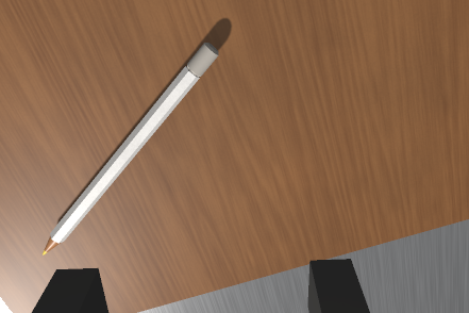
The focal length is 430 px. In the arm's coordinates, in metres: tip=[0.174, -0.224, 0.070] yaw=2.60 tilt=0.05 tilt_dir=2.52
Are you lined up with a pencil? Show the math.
Pencil: pixel (134, 143)
Where the gripper would land: (210, 140)
Offset right in the image ≈ -0.033 m
Offset up in the image ≈ 0.005 m
Image right, in the arm's axes = (cos(yaw), sin(yaw)) = (cos(2.60), sin(2.60)) = (-0.857, 0.516)
Image up, in the arm's axes = (-sin(yaw), cos(yaw)) = (-0.516, -0.857)
Move = offset right · image right + offset up · image up = -0.033 · (-0.857, 0.516) + 0.005 · (-0.516, -0.857) = (0.026, -0.021) m
Goal = tip + move = (0.174, -0.224) + (0.026, -0.021) = (0.200, -0.245) m
Length of the move = √(0.026² + (-0.021)²) = 0.033 m
Lined up (within 0.02 m)? 0.033 ≥ 0.02, so no
